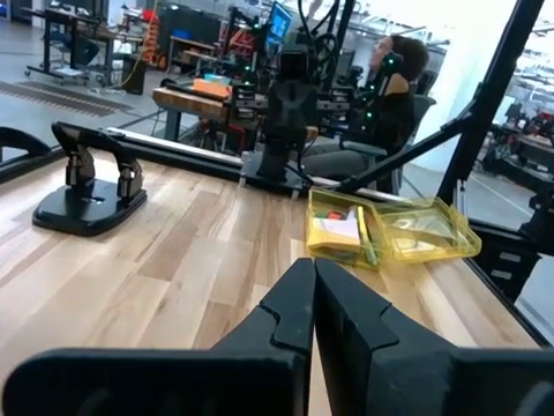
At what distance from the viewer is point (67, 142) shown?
47.5 centimetres

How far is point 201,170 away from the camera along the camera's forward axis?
0.77 metres

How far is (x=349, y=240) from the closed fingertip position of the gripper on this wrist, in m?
0.44

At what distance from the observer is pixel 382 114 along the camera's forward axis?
2.06m

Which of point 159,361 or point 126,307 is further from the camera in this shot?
point 126,307

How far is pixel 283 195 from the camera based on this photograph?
2.498 ft

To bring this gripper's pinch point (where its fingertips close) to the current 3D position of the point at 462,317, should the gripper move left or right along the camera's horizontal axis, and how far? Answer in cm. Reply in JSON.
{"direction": "right", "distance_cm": 23.0}

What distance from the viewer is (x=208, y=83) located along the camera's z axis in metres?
1.99

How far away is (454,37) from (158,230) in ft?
17.12

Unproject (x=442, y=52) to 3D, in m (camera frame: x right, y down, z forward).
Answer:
(2.121, -1.989, 4.727)

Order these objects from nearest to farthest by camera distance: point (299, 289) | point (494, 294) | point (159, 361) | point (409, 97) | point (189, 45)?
point (159, 361) < point (299, 289) < point (494, 294) < point (409, 97) < point (189, 45)

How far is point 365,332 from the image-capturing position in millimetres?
63

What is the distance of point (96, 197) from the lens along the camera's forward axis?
52.3 centimetres

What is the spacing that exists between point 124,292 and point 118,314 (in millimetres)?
33

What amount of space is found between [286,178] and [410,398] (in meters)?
0.74

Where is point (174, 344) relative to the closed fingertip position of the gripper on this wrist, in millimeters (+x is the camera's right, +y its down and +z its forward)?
(-101, 99, 215)

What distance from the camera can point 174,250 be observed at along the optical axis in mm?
469

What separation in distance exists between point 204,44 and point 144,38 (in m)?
0.75

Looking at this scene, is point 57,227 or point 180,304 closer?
point 180,304

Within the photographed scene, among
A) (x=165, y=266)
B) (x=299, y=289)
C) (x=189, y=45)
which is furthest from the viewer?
(x=189, y=45)

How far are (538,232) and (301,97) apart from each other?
600 mm

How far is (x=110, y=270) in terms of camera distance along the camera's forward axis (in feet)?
1.32

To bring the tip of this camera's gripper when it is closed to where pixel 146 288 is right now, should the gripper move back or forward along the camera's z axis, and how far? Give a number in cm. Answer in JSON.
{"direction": "forward", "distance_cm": 27.8}

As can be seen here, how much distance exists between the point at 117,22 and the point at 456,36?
13.988 feet

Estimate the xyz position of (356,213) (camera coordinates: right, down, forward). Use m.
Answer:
(0.142, 0.009, 0.672)

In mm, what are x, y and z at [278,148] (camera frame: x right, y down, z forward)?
(4, -119, 751)

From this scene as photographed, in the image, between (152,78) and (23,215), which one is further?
(152,78)
